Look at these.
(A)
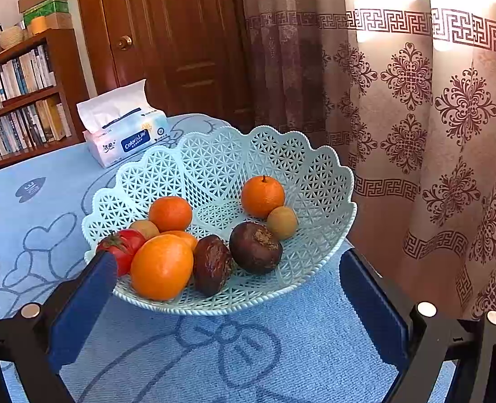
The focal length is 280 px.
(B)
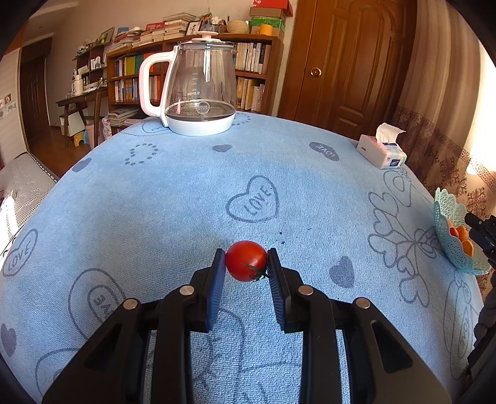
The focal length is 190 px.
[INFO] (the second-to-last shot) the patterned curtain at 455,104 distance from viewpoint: 310 mm
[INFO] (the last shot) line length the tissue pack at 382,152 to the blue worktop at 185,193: 417 mm
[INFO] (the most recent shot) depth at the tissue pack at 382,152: 343 mm
